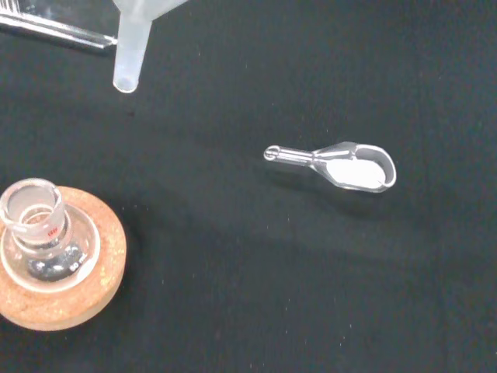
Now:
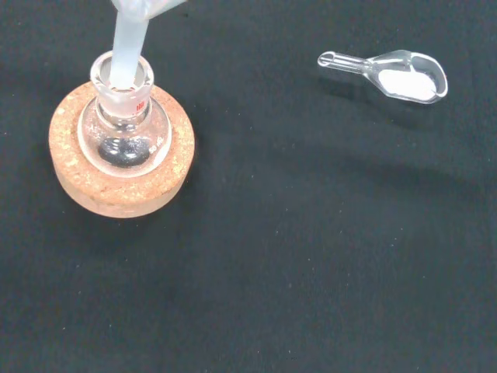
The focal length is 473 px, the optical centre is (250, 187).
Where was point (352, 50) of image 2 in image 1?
[301, 140]
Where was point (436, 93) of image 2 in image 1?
[383, 183]
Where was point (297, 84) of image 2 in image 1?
[243, 177]
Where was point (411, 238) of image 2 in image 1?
[360, 336]
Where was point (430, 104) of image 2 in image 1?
[380, 193]
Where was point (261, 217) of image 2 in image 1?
[200, 321]
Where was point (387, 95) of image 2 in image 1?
[335, 185]
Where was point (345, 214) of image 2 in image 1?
[291, 313]
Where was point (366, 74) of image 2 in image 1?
[313, 166]
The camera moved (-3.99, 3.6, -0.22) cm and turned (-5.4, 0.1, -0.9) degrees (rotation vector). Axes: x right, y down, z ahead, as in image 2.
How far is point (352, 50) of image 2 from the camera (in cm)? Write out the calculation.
Match in image 1: (301, 140)
Lens distortion: small
Corrected for the turn = (301, 140) rotated by (5.4, -0.1, 0.9) degrees = (302, 95)
Disparity in x = 302 - 352 = -50 px
Pixels from centre = 302 - 250 = 52 px
Depth = (focal length × move right - pixels from centre × move ahead) / disparity = (473 × (-3.99) - 52 × (-0.22)) / (-50) = (-1887.27 - (-11.44)) / (-50) = -1875.83 / (-50) = 37.5 cm
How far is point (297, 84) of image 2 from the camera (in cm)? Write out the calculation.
Match in image 1: (243, 177)
Lens distortion: small
Corrected for the turn = (243, 177) rotated by (5.4, -0.1, 0.9) degrees = (243, 132)
Disparity in x = 243 - 297 = -54 px
Pixels from centre = 243 - 250 = -7 px
Depth = (focal length × move right - pixels from centre × move ahead) / disparity = (473 × (-3.99) - (-7) × (-0.22)) / (-54) = (-1887.27 - 1.54) / (-54) = -1888.81 / (-54) = 35.0 cm
